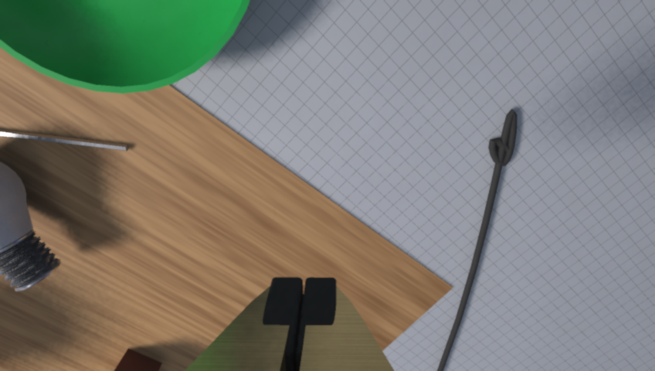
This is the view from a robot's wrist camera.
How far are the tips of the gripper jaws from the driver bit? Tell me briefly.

The driver bit is located 175 mm from the end effector's fingertips.

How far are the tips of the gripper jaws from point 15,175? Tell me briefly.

Point 15,175 is located 189 mm from the end effector's fingertips.

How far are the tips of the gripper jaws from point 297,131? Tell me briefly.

Point 297,131 is located 113 mm from the end effector's fingertips.

